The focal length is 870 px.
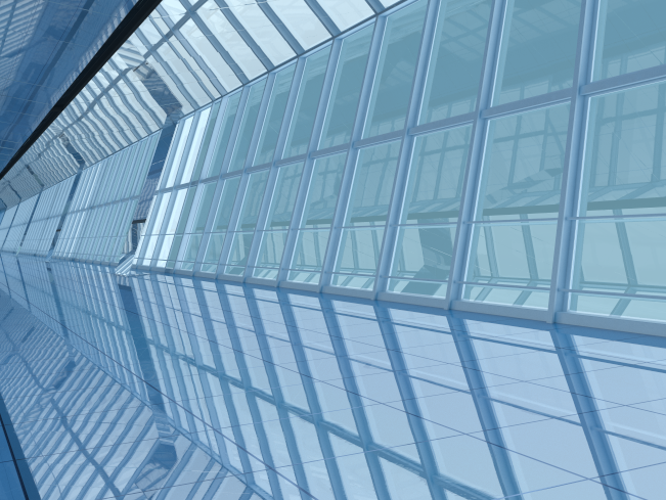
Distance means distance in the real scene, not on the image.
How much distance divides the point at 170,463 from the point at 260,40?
11031 millimetres

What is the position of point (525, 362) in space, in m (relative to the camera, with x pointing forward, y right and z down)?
(6.87, 1.38, 0.76)

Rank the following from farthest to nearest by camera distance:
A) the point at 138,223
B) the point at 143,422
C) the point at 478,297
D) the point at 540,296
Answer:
1. the point at 540,296
2. the point at 478,297
3. the point at 138,223
4. the point at 143,422

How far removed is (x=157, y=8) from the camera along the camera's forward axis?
10.2 m

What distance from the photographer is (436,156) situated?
3816 cm

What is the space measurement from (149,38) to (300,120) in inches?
956

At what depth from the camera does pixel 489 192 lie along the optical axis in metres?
40.2

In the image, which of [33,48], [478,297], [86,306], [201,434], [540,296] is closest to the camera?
[201,434]

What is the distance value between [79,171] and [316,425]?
39828 mm

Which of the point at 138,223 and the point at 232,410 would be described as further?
the point at 138,223

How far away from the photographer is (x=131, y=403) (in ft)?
20.7

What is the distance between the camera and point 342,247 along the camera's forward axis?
34310 millimetres

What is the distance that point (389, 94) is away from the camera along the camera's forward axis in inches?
1483

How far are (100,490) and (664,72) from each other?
6.06 m

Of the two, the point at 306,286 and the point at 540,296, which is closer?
the point at 306,286

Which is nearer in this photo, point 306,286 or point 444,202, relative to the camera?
point 306,286

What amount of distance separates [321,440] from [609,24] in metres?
46.5

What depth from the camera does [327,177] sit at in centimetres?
3487

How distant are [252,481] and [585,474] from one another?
1.40m

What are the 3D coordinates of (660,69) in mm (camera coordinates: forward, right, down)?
(8083, 3102, -1606)

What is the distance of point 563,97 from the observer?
9.46 metres

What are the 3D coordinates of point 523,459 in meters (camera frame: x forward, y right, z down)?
(4.34, 0.84, 0.86)

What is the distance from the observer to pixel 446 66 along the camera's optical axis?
40.2 metres
